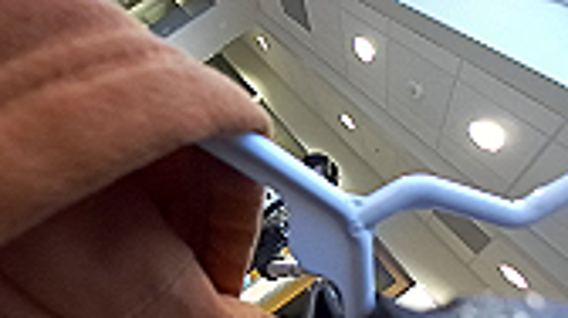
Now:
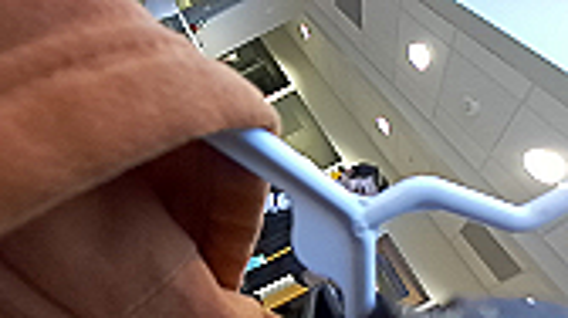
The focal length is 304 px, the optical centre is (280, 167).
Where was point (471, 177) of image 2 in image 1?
[430, 157]
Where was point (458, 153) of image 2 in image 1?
[414, 137]
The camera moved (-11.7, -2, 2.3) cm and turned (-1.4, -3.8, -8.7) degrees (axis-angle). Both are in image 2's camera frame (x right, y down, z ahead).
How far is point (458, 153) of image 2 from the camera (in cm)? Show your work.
Same point in image 1: (414, 137)
Lens distortion: small
With the camera's turn undone = (414, 137) rotated by (1.4, 3.8, 8.7) degrees = (443, 151)
Parallax in x = 443 - 458 = -15 px
Pixels from centre = 443 - 280 = 163 px
Depth = (focal length * move right - pixels from centre * move ahead) / parallax = (304 * (-11.7) - 163 * 2.3) / (-15) = (-3556.8 - 374.9) / (-15) = -3931.7 / (-15) = 262.1 cm
